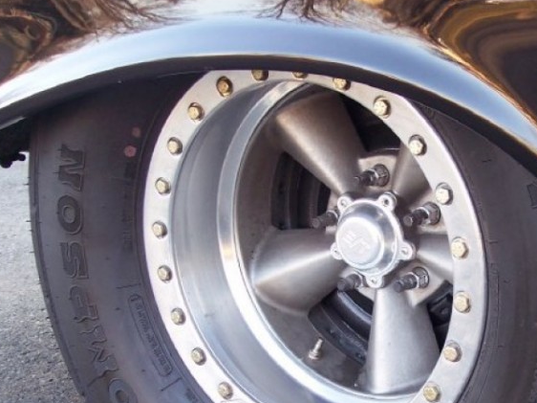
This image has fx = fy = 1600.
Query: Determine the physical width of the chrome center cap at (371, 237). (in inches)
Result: Around 3.5in, I'd say.
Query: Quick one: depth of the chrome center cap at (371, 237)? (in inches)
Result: Estimated at 63.9in.
